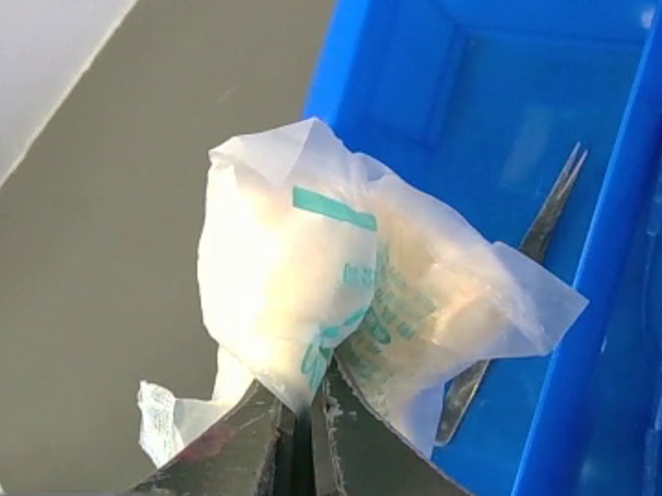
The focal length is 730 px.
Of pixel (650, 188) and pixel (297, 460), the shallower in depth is pixel (297, 460).
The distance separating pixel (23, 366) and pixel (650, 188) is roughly 340mm.
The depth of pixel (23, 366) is 409mm.
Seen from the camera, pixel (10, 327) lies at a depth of 419mm.
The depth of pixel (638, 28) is 237mm.
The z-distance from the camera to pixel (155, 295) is 365mm.
